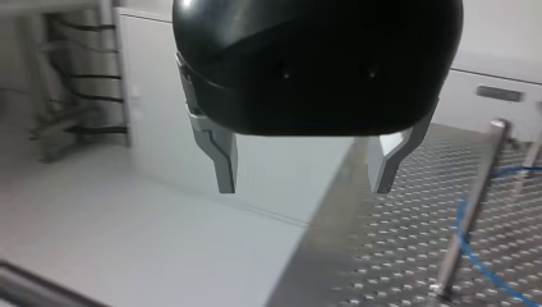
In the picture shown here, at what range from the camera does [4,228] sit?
4.456 feet

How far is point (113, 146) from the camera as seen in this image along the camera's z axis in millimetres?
1964

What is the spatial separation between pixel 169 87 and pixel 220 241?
60.1 cm

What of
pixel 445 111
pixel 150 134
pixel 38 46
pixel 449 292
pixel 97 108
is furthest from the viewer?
pixel 97 108

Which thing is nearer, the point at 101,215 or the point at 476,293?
the point at 476,293

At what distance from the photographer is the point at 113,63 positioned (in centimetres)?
175.8

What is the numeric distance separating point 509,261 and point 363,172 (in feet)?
0.661

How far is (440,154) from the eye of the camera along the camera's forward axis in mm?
614

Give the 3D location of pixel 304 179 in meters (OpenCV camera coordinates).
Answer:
(0.109, 0.052, 1.431)

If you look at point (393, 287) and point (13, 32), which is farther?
point (13, 32)

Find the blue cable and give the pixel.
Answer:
[485, 271]

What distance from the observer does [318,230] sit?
1.312 feet

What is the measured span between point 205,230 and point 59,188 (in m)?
0.656

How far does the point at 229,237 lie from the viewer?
56.16 inches

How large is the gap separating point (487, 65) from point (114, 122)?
5.313ft

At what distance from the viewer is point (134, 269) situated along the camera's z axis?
124.4 centimetres

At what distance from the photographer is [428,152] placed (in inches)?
24.12

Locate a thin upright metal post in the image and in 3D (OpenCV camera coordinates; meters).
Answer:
[471, 211], at (0.150, 0.035, 0.298)

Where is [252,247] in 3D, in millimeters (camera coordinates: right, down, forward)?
(-82, 294, 1392)
